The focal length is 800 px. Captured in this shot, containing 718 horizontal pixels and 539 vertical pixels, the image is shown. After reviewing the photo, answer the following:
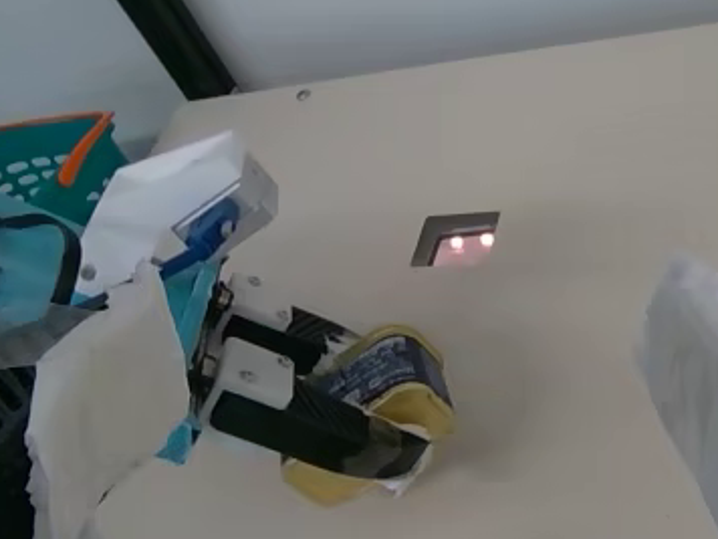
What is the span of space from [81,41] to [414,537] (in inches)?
29.41

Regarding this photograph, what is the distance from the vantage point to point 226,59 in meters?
0.923

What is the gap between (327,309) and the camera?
23.92 inches

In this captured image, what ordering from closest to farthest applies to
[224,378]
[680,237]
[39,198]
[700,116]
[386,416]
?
1. [224,378]
2. [386,416]
3. [680,237]
4. [700,116]
5. [39,198]

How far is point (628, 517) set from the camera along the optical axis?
40.3cm

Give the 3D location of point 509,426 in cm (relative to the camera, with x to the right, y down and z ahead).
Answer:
(9.2, 9.6, 47.2)

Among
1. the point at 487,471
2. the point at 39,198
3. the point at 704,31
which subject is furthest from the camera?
the point at 39,198

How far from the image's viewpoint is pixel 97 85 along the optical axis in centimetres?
101.7

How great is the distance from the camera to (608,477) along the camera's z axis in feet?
1.385

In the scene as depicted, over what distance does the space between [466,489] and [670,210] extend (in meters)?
0.236

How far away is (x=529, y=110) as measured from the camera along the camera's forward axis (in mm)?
657

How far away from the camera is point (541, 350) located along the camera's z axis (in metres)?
0.497

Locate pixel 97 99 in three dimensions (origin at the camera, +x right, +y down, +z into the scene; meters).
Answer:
(-0.319, -0.208, 1.040)

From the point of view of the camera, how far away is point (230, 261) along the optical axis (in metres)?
0.697

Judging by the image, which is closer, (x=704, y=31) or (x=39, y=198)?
(x=704, y=31)

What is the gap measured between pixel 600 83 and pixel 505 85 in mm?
88

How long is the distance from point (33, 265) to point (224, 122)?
52.7cm

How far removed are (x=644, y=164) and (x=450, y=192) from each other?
0.153m

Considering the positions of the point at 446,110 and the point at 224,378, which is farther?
the point at 446,110

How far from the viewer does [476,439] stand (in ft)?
1.564

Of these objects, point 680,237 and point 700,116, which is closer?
point 680,237

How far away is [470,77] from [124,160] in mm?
395

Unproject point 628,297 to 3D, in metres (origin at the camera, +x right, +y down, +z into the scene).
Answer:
(0.173, 0.018, 0.493)
